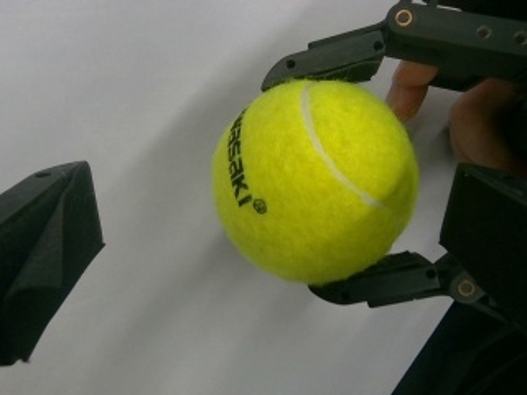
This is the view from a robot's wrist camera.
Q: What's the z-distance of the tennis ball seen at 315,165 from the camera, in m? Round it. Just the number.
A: 0.09
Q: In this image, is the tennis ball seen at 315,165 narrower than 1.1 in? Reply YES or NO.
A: NO
